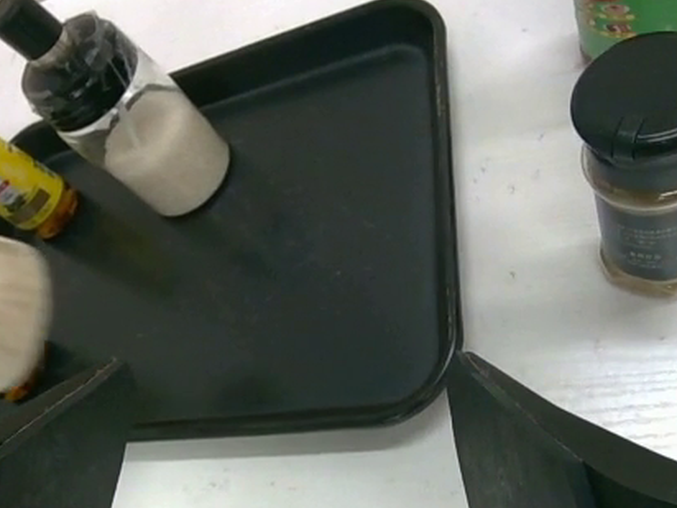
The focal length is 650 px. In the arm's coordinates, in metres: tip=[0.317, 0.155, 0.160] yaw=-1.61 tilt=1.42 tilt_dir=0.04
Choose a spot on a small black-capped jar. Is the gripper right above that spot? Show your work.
Small black-capped jar: at (653, 101)
Spot straight below the gripper: (461, 491)
Offset right in the picture: about 0.094 m
Offset up in the picture: about 0.072 m
Picture right, in the arm's axes = (cos(yaw), sin(yaw)) = (cos(-1.61), sin(-1.61)) = (-0.039, -0.999)
Picture up, in the arm's axes = (-sin(yaw), cos(yaw)) = (0.999, -0.039)
Move = offset right * picture right + offset up * picture up = 0.094 * (-0.039, -0.999) + 0.072 * (0.999, -0.039) = (0.068, -0.097) m
New position = tip + move = (0.317, 0.155) + (0.068, -0.097) = (0.385, 0.058) m
Distance to move = sqrt(0.068^2 + (-0.097)^2) = 0.118 m
Lined up (within 0.02 m)? 0.118 >= 0.02, so no
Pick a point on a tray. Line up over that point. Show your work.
Tray: at (291, 306)
Spot straight below the gripper: (461, 491)
Offset right in the picture: about -0.074 m
Offset up in the picture: about 0.099 m
Picture right, in the arm's axes = (cos(yaw), sin(yaw)) = (cos(-1.61), sin(-1.61)) = (-0.039, -0.999)
Picture up, in the arm's axes = (-sin(yaw), cos(yaw)) = (0.999, -0.039)
Move = offset right * picture right + offset up * picture up = -0.074 * (-0.039, -0.999) + 0.099 * (0.999, -0.039) = (0.102, 0.070) m
New position = tip + move = (0.317, 0.155) + (0.102, 0.070) = (0.419, 0.225) m
Distance to move = sqrt(0.102^2 + 0.070^2) = 0.124 m
Already lined up (within 0.02 m)? 0.124 >= 0.02, so no
